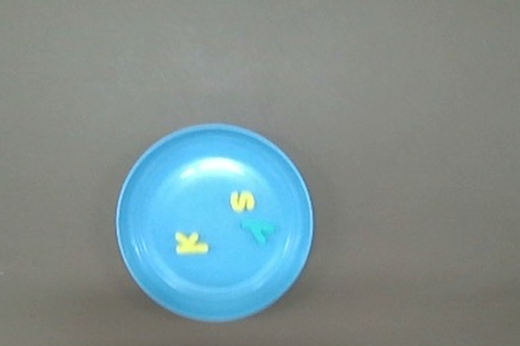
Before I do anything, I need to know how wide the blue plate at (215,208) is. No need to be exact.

198 mm

